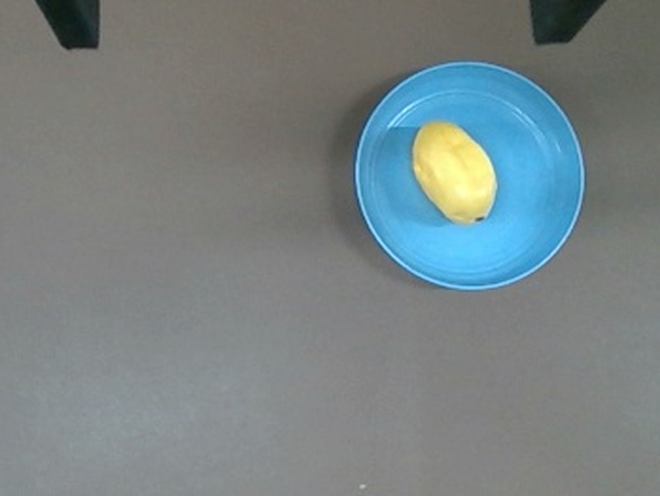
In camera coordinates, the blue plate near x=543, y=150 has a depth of 66.8 cm.
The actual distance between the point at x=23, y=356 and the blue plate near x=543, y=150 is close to 48.7 cm.
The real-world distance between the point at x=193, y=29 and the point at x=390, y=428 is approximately 39.1 cm.
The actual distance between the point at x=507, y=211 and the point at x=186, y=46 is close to 31.8 cm.
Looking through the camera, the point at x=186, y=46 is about 65.2 cm away.
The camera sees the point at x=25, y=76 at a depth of 63.3 cm.
